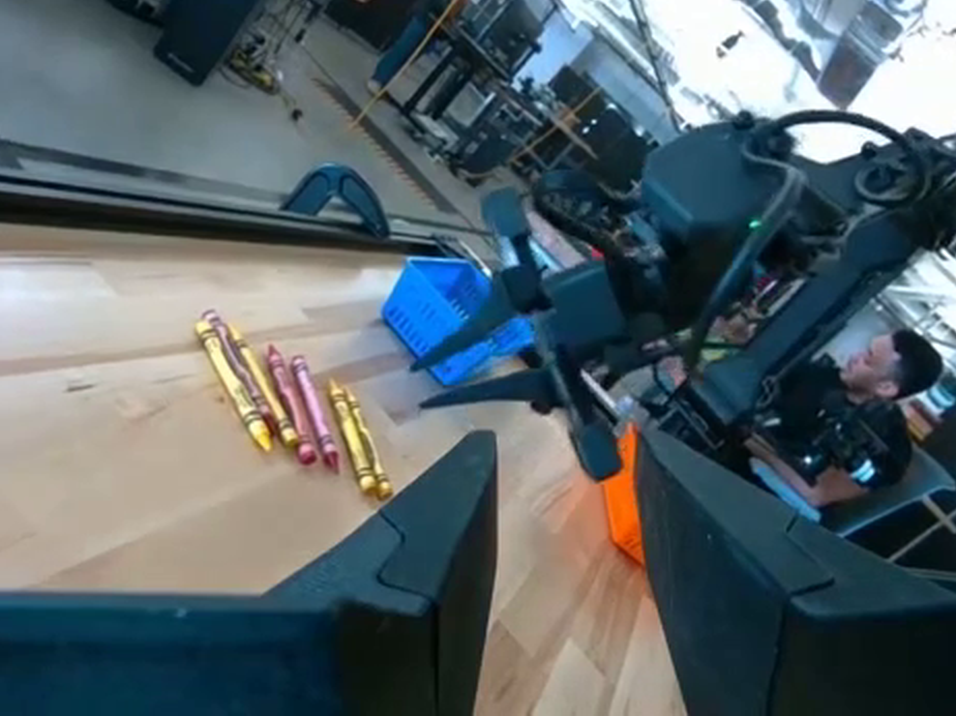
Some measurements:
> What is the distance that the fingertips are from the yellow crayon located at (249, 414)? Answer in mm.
About 288 millimetres straight-line.
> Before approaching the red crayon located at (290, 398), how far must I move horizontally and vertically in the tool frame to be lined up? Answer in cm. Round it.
In the tool frame, pointing the fingers straight at the red crayon located at (290, 398) calls for a shift of 14 centimetres to the left and 10 centimetres down.
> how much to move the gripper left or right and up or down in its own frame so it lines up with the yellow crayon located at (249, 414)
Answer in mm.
You'd move 151 millimetres to the left and 98 millimetres down.
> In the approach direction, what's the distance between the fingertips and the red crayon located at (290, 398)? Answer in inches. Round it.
10 inches ahead.
